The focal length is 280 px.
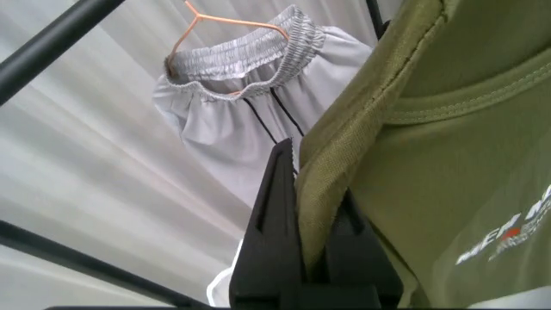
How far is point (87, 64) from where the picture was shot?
79.1cm

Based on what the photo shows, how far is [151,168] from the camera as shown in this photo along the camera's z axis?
98.5 cm

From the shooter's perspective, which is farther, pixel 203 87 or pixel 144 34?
pixel 144 34

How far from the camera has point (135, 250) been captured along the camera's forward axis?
1030 mm

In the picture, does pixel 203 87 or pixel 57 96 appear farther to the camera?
pixel 57 96

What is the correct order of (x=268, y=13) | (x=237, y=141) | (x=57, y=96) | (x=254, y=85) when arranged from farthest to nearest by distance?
1. (x=268, y=13)
2. (x=57, y=96)
3. (x=237, y=141)
4. (x=254, y=85)

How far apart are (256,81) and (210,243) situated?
985 millimetres

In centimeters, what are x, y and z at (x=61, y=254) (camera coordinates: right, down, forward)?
(-23.5, 10.9, 31.4)

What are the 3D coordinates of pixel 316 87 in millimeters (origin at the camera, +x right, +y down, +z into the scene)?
(68, -103, 412)

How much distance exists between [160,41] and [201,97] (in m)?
0.595

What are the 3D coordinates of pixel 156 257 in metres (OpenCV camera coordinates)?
(-0.446, 0.394, 1.093)

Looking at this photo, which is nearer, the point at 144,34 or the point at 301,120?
the point at 301,120

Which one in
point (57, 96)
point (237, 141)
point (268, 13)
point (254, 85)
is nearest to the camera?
point (254, 85)

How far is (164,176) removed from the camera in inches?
40.28

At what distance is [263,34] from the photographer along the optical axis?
396mm

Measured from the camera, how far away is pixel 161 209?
1.053 m

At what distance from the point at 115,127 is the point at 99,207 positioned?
0.272 meters

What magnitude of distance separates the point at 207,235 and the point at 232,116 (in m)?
0.889

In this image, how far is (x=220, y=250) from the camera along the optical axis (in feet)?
4.251

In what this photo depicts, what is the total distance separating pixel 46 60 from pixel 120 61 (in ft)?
1.957

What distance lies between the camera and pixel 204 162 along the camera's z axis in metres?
0.530

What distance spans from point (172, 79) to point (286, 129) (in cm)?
19.4

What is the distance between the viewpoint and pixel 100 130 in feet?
2.793
